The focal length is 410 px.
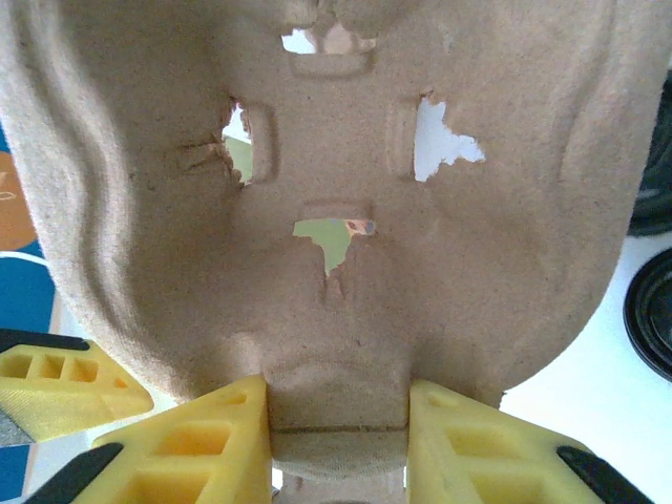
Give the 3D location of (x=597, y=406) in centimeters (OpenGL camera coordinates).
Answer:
(19.5, -11.4, -30.1)

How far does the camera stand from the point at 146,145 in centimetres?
7.7

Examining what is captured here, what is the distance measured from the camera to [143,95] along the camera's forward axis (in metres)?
0.077

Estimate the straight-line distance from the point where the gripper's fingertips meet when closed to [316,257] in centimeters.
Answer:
3.4

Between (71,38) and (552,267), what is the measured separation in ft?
0.300

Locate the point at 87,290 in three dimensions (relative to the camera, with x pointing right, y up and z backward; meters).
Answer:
(-0.047, -0.007, -0.077)

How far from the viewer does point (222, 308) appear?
93 mm

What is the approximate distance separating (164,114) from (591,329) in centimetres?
33.5

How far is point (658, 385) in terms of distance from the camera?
281mm

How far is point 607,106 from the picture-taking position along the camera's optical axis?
0.220 feet

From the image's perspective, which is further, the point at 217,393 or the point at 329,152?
the point at 329,152

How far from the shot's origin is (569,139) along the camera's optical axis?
70 mm

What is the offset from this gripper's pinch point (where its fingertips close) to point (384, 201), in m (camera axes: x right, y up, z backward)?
(0.012, 0.047, -0.015)

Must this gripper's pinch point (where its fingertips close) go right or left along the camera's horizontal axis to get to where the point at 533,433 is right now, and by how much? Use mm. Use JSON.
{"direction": "right", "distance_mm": 32}

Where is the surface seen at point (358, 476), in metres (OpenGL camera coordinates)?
(0.005, -0.050, -0.091)

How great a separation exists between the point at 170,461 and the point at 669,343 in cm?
31.5

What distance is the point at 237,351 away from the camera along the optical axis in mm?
90

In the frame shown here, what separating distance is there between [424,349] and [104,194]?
2.76 inches

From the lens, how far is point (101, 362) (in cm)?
17.8

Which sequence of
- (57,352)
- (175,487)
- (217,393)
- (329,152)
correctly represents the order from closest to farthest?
(175,487) < (217,393) < (329,152) < (57,352)

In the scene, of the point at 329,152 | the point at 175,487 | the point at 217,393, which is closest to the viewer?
the point at 175,487

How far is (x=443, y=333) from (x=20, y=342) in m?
0.174

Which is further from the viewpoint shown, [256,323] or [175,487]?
[256,323]

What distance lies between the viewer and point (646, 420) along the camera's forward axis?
0.283 m

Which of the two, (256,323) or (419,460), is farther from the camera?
(256,323)

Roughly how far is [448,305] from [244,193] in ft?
0.186

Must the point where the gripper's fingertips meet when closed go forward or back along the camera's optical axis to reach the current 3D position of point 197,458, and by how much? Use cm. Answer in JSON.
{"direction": "back", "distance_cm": 3.3}
